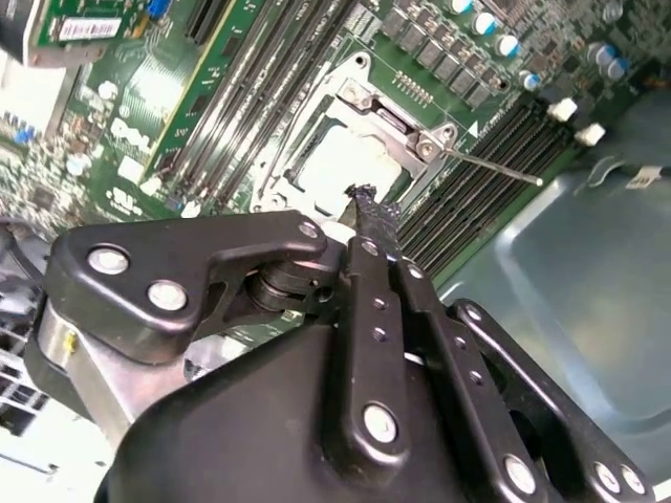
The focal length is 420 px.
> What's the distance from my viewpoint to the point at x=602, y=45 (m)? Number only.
0.187
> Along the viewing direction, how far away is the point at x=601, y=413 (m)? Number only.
0.140
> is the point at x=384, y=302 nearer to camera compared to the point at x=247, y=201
yes
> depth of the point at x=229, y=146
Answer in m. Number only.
0.212
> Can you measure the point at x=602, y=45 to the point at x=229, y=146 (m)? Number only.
0.182
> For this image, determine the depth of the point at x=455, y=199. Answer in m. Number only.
0.226
